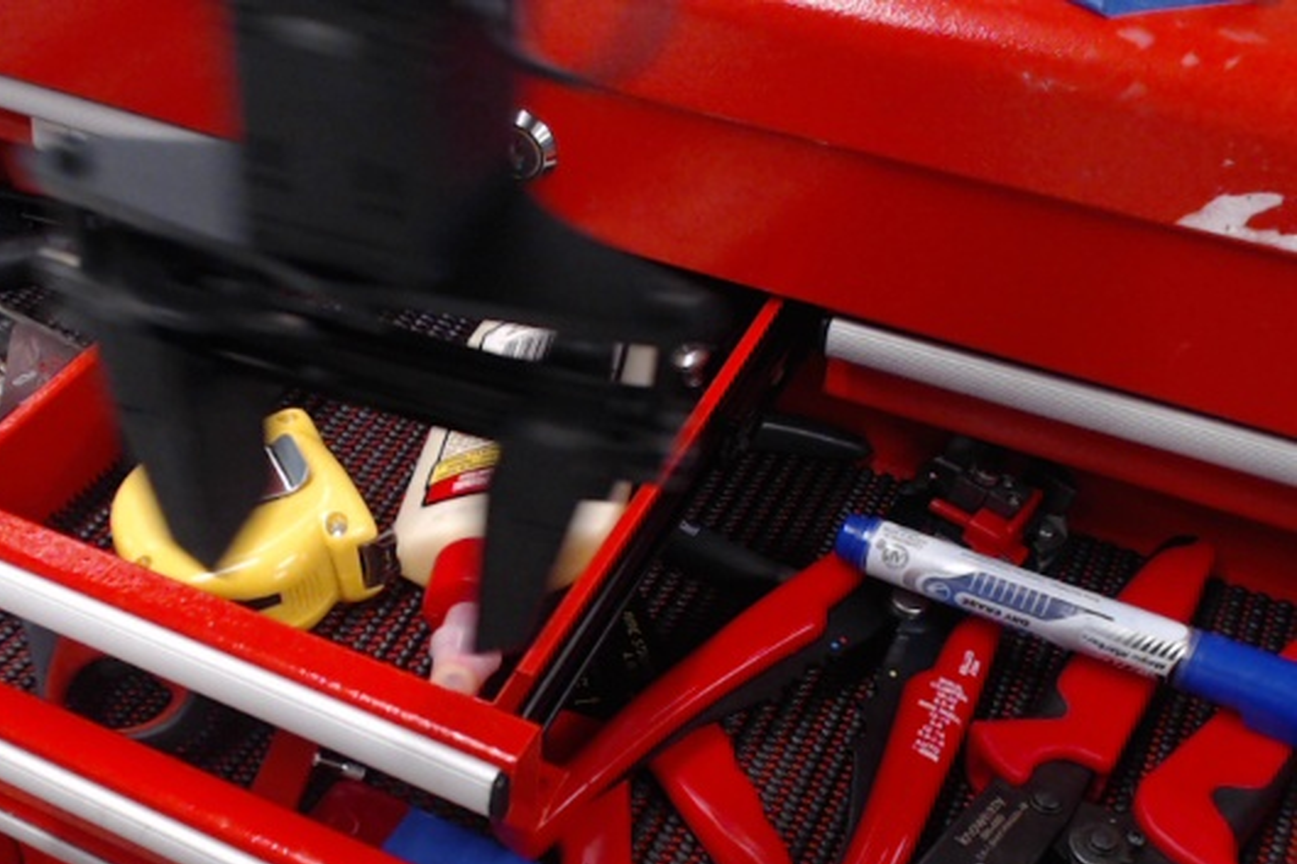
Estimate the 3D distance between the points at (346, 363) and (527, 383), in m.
0.027
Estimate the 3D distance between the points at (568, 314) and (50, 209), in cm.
8.2
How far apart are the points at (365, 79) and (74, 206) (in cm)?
6.3
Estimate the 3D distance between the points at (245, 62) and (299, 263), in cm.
2.7
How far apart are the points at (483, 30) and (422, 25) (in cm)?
2.4
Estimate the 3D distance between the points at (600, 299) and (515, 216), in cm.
2.2
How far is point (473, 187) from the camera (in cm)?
21.1
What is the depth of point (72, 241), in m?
0.223
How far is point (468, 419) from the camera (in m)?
0.217
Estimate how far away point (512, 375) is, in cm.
21.5
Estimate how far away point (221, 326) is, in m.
0.221
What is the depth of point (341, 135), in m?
0.184
